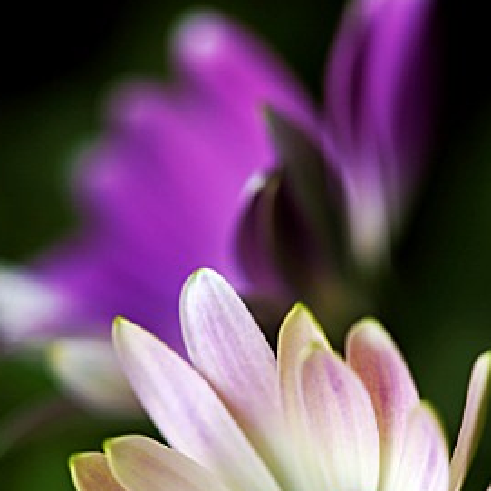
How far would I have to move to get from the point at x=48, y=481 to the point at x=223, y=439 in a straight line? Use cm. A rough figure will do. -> 7 cm
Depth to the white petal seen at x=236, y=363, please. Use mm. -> 170 mm
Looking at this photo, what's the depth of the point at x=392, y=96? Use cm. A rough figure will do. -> 22 cm
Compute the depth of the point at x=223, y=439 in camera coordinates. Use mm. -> 174 mm
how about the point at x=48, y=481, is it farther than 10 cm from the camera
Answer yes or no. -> yes
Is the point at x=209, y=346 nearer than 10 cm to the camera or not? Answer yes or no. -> no
